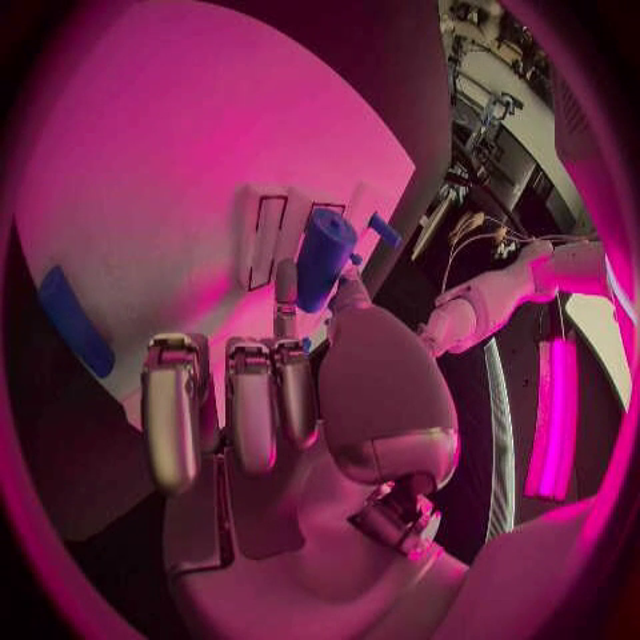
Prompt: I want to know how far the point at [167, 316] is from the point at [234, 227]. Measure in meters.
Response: 0.060

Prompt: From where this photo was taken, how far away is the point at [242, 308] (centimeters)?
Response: 14.0

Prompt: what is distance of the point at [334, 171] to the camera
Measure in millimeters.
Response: 119

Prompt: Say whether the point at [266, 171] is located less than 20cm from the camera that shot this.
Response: Yes.

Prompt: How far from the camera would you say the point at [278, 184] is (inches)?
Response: 3.8

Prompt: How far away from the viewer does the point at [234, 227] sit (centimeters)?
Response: 9.2

